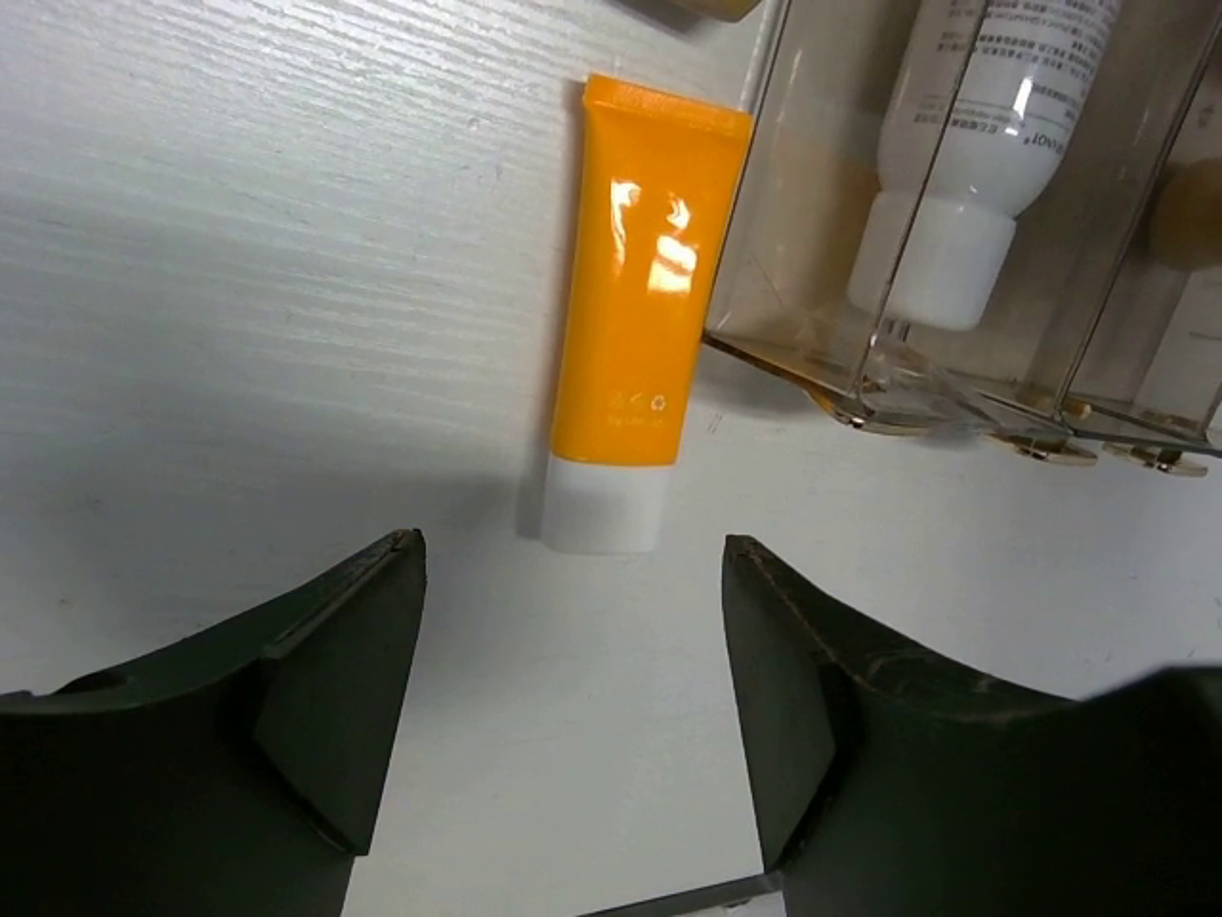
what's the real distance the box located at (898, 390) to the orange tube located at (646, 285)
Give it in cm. 6.5
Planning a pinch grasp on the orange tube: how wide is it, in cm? 3.5
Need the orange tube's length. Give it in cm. 11.4
